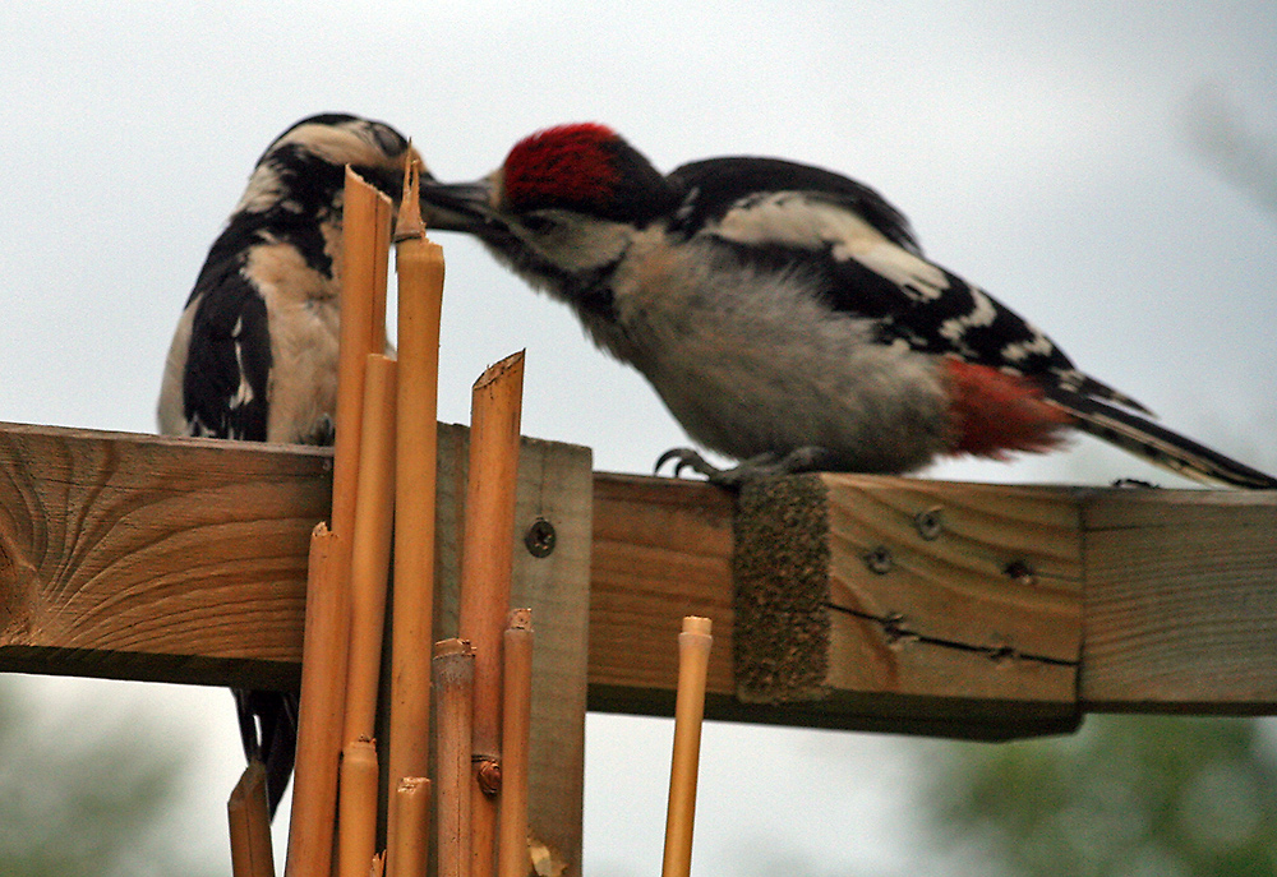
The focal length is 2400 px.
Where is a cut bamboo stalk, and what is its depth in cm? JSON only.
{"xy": [351, 402], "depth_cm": 59.2}
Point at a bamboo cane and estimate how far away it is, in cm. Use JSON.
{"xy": [372, 549], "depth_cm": 58.5}
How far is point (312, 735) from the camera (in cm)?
57.1
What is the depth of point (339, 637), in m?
0.577
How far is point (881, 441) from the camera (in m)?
0.881
